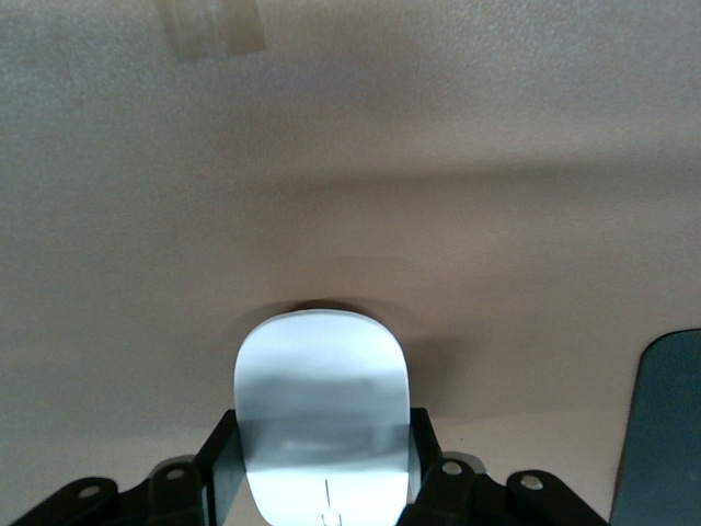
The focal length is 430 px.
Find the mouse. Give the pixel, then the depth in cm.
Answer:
[324, 411], 14.4 cm

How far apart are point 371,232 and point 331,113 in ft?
0.120

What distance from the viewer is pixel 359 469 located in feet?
0.502

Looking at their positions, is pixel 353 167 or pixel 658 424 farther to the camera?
pixel 658 424

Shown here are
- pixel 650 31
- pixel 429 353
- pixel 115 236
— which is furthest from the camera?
pixel 429 353

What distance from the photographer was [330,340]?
0.451 feet

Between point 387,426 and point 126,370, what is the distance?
0.097 m

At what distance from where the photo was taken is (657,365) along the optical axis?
0.153m

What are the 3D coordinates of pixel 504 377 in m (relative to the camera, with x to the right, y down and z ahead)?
(0.055, 0.040, 0.156)

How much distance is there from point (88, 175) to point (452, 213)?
0.350 ft

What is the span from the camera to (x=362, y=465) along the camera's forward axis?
0.499ft

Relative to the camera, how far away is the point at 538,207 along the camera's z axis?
12.6 cm

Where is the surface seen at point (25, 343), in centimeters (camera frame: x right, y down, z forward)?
(-11.6, 2.7, 14.9)

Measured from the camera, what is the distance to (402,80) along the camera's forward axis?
4.32 inches

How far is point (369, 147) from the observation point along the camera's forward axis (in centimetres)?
11.8

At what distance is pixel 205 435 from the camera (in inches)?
6.69

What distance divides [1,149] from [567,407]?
20.6cm

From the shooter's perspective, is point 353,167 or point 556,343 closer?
point 353,167
